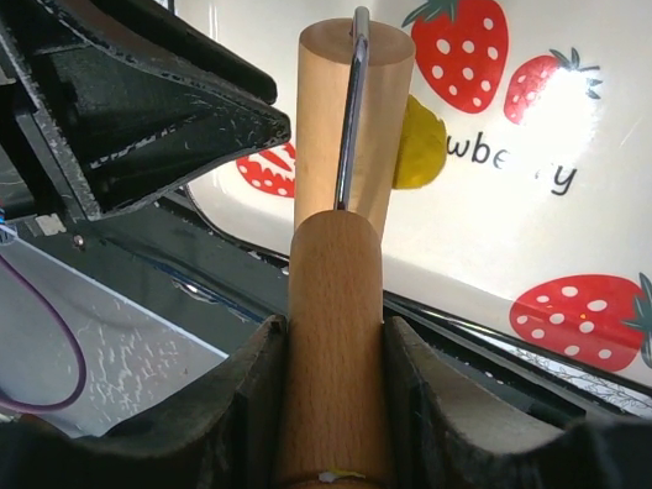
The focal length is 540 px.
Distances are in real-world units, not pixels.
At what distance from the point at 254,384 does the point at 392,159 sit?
0.424 feet

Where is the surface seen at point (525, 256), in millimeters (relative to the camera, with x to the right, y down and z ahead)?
(112, 7, 296)

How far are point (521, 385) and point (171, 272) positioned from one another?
281 millimetres

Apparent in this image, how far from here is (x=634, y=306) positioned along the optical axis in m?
0.283

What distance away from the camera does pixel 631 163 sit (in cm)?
24.8

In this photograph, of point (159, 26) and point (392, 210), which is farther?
point (392, 210)

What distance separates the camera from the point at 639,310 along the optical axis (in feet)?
0.926

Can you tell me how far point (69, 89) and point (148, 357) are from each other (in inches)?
15.90

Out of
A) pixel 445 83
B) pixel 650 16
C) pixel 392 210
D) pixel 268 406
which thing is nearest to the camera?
pixel 268 406

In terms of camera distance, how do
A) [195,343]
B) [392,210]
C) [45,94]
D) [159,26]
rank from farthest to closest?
[195,343] > [392,210] > [159,26] > [45,94]

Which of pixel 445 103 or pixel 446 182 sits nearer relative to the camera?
pixel 445 103

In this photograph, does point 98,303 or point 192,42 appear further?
point 98,303

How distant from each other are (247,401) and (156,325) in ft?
1.405

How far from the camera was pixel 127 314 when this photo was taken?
0.500 meters

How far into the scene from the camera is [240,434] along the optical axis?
7.0cm

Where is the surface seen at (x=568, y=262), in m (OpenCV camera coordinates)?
(0.132, 0.010, 0.287)

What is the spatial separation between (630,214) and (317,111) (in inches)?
6.82

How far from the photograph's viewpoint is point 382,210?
0.220 m

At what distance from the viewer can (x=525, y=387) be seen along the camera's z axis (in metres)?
0.344

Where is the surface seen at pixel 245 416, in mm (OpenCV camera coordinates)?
(-12, 26, 79)

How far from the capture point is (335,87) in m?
0.177

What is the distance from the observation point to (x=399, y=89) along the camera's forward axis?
183 mm

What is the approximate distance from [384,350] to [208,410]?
0.059 metres
